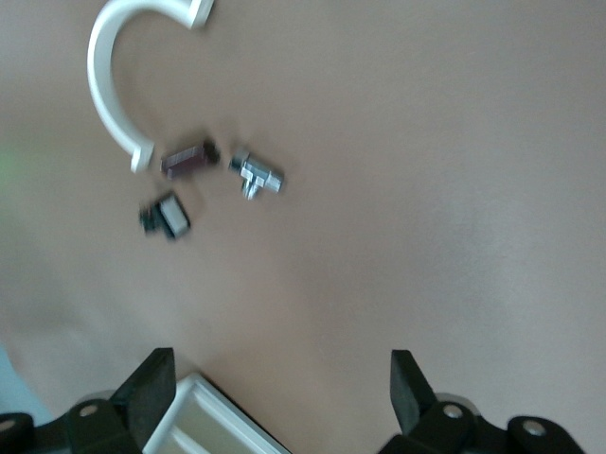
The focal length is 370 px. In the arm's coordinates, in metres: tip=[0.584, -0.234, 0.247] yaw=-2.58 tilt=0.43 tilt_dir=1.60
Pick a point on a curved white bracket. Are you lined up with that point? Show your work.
Curved white bracket: at (100, 76)
Spot straight below the gripper: (349, 186)
Offset right in the picture: about -0.261 m
Offset up in the picture: about 0.110 m
Picture right, in the arm's axes = (cos(yaw), sin(yaw)) = (cos(-2.58), sin(-2.58)) = (-0.846, -0.533)
Picture up, in the arm's axes = (-sin(yaw), cos(yaw)) = (0.533, -0.846)
Move = offset right * picture right + offset up * picture up = -0.261 * (-0.846, -0.533) + 0.110 * (0.533, -0.846) = (0.279, 0.046) m
New position = tip + move = (0.584, -0.234) + (0.279, 0.046) = (0.863, -0.188) m
Distance to move = sqrt(0.279^2 + 0.046^2) = 0.283 m
Lined up (within 0.02 m)? 0.283 >= 0.02, so no
